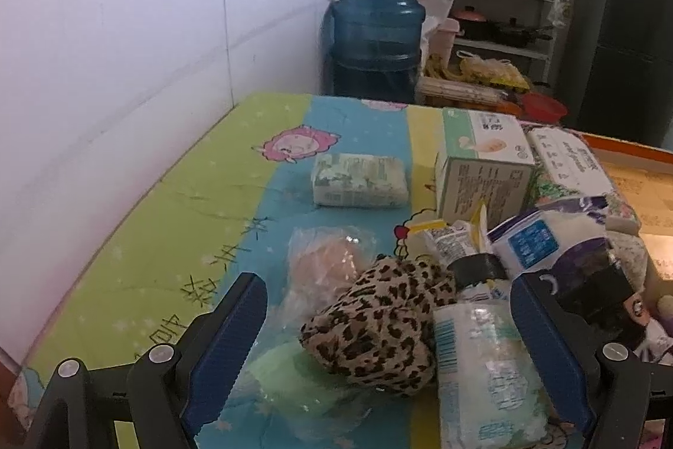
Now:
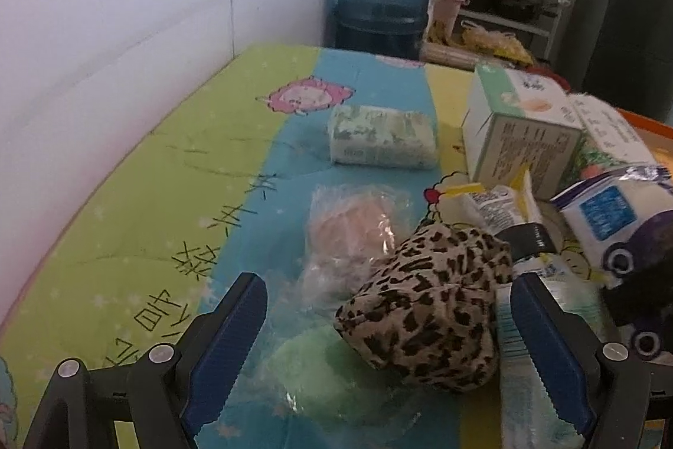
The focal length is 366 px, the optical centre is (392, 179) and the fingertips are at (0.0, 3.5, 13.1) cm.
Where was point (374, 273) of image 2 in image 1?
[335, 298]
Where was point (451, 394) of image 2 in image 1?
[402, 396]
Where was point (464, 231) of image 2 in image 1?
[413, 264]
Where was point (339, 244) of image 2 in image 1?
[310, 276]
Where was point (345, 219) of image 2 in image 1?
[316, 256]
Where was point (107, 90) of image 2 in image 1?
[119, 145]
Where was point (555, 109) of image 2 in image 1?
[509, 148]
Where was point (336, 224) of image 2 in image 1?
[308, 260]
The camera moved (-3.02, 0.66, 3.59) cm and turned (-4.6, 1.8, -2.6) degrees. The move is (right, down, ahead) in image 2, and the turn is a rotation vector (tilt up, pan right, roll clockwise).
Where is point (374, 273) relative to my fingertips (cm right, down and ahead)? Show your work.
Match in image 1: (335, 298)
Lens distortion: small
With the camera's turn undone = (335, 298) rotated by (4.6, -1.8, 2.6) degrees = (320, 264)
Parallax in x = 320 - 374 = -54 px
Pixels from centre = 320 - 392 = -72 px
Depth = (focal length × move right - pixels from centre × move ahead) / parallax = (366 × (-3.02) - (-72) × 3.59) / (-54) = (-1105.32 - (-258.48)) / (-54) = -846.84 / (-54) = 15.7 cm
Right of the camera = (x - centre x) × depth / focal length = (374 - 392) × 15.7 / 366 = -0.8 cm
Down from the camera = (y - centre y) × depth / focal length = (273 - 179) × 15.7 / 366 = 4.0 cm
From the fingertips = (right, down, depth) - fingertips = (-0.8, 4.0, 15.7) - (0.0, 3.5, 13.1) = (-0.8, 0.5, 2.6) cm
Between the fingers? no
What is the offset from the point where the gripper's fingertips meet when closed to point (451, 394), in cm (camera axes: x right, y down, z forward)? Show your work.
Match in image 1: (402, 396)
Lens distortion: too large to triangulate
Depth by eye ≈ 14.3 cm
Right of the camera ≈ 2.7 cm
Down from the camera ≈ 9.7 cm
From the fingertips = (right, down, depth) - fingertips = (2.7, 9.7, 14.3) - (0.0, 3.5, 13.1) = (2.7, 6.2, 1.2) cm
Between the fingers? no
